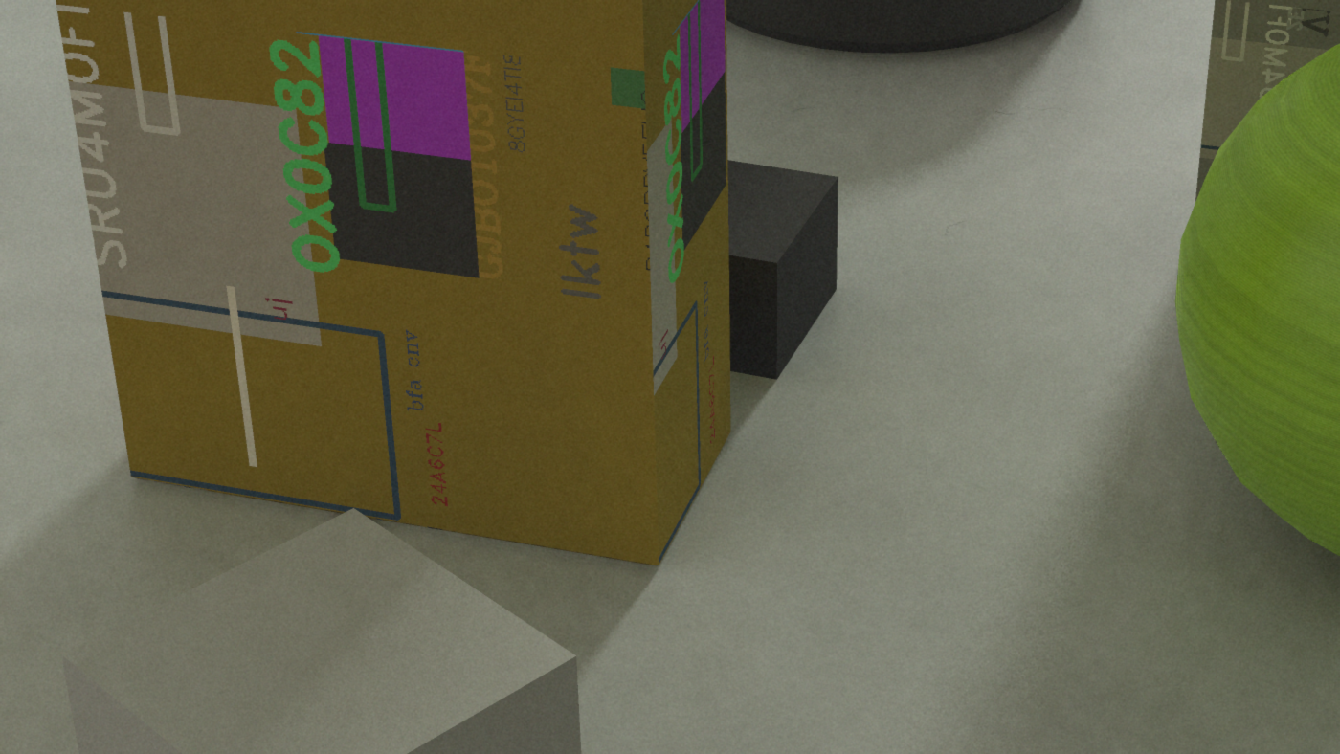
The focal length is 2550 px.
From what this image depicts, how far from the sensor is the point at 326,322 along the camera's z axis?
37.4cm

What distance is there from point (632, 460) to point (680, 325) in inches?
0.82

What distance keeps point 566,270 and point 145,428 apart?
8.1 centimetres

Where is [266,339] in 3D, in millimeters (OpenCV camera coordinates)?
(-60, -6, 379)

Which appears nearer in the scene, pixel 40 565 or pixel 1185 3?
pixel 40 565

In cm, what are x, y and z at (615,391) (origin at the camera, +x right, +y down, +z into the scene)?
(-0.8, 0.2, 36.5)

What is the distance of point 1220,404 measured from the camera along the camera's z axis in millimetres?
356

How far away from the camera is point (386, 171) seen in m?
0.36

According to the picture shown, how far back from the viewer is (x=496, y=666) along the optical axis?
0.29 m

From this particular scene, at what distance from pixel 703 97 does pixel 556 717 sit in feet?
0.35

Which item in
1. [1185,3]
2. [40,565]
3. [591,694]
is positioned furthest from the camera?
[1185,3]

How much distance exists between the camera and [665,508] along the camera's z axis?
1.240 ft

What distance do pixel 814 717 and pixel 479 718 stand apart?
0.08 m

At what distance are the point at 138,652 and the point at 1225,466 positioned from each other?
0.18 metres

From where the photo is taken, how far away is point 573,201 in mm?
351

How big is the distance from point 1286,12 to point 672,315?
11.5cm

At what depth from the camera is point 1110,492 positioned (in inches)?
15.51

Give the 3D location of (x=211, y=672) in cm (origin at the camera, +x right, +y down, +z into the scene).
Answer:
(-5.2, 3.4, 29.2)

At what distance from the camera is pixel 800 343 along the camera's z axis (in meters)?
0.43

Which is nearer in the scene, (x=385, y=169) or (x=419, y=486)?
(x=385, y=169)

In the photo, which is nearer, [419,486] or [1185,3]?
[419,486]

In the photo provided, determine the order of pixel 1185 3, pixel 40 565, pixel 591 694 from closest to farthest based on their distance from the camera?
1. pixel 591 694
2. pixel 40 565
3. pixel 1185 3

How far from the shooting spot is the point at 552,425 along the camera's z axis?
37.1 centimetres
